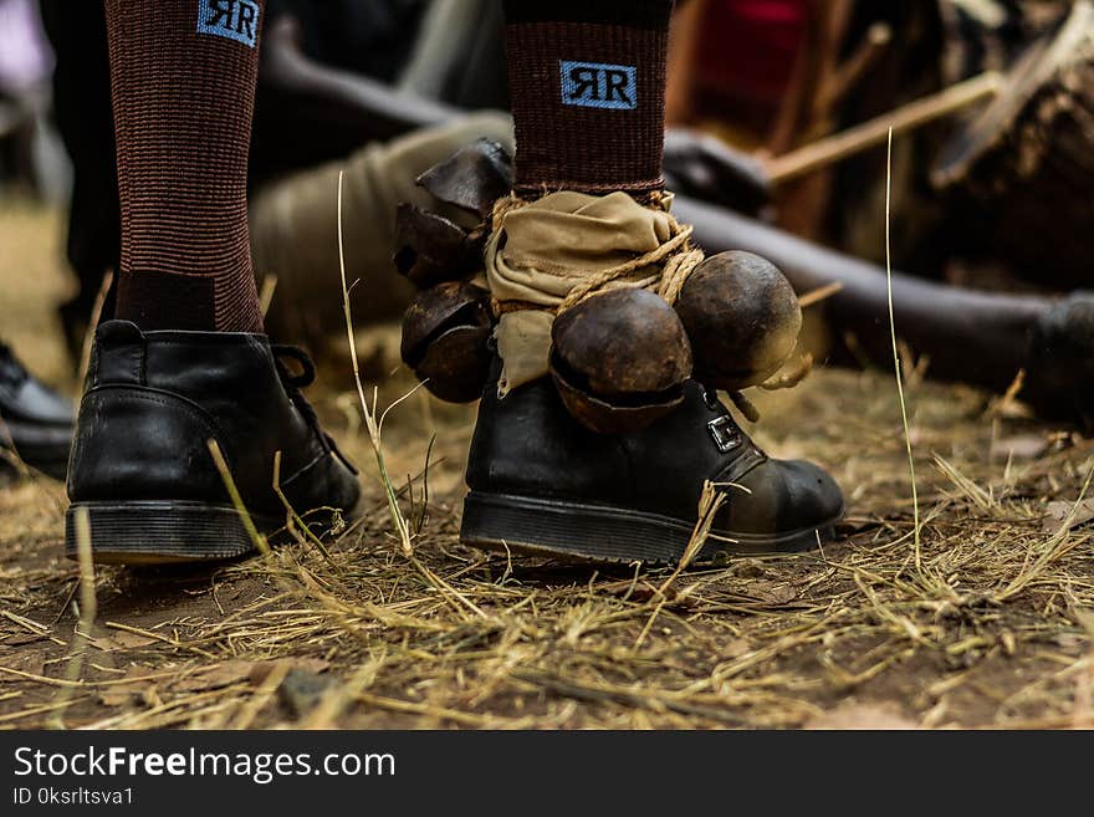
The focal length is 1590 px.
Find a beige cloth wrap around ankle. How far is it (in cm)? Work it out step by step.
Pixel: (573, 265)
Opposite edges: (499, 310), (670, 203)
Span in pixels = sqrt((670 - 499)**2 + (310 - 203)**2) = 202 px
Actual span ~ 13.9 cm
Distance from the camera = focal length * actual span / span in pixels = 1590 * 13.9 / 202 = 109.4 cm
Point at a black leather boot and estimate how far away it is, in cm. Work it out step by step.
Pixel: (632, 483)
Opposite edges: (468, 468), (841, 501)
Span in pixels = sqrt((841 - 468)**2 + (501 - 468)**2) = 374 px
Actual span ~ 25.4 cm
Distance from the camera = focal length * actual span / span in pixels = 1590 * 25.4 / 374 = 108.0 cm
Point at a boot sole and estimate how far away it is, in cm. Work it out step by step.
Pixel: (609, 532)
Opposite edges: (464, 521), (829, 540)
Span in pixels = sqrt((829 - 464)**2 + (540 - 521)**2) = 365 px
Actual span ~ 24.5 cm
Distance from the camera = focal length * actual span / span in pixels = 1590 * 24.5 / 365 = 106.7 cm
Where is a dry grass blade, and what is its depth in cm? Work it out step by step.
Pixel: (83, 617)
Opposite edges: (64, 726), (86, 510)
Span in pixels = sqrt((86 - 64)**2 + (726 - 510)**2) = 217 px
Actual span ~ 14.2 cm
Distance from the camera = focal length * actual span / span in pixels = 1590 * 14.2 / 217 = 104.0 cm
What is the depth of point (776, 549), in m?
1.135
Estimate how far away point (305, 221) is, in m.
1.889
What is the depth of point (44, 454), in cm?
151.3
